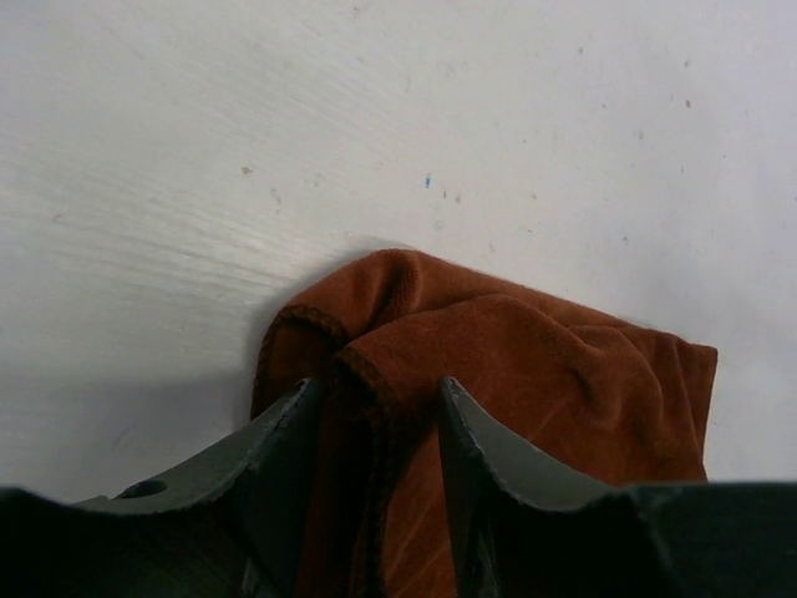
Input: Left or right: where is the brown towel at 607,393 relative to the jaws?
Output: I'm going with right.
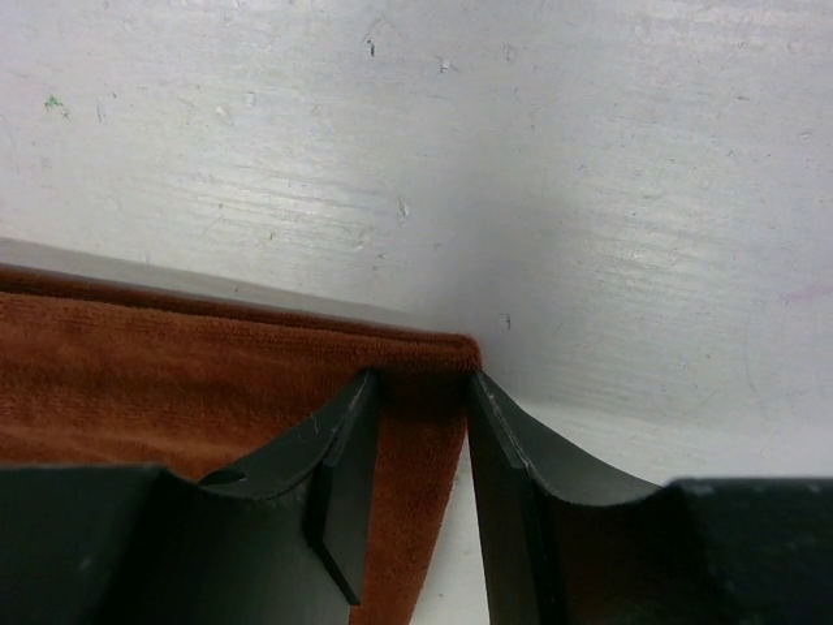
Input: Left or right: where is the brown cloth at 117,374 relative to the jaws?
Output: I'm going with left.
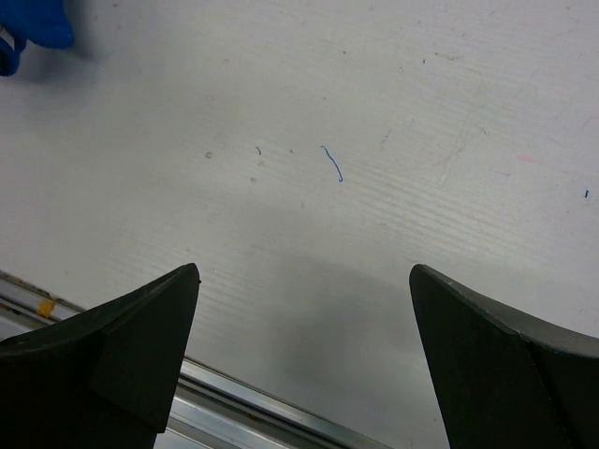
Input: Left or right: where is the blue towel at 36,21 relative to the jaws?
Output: I'm going with left.
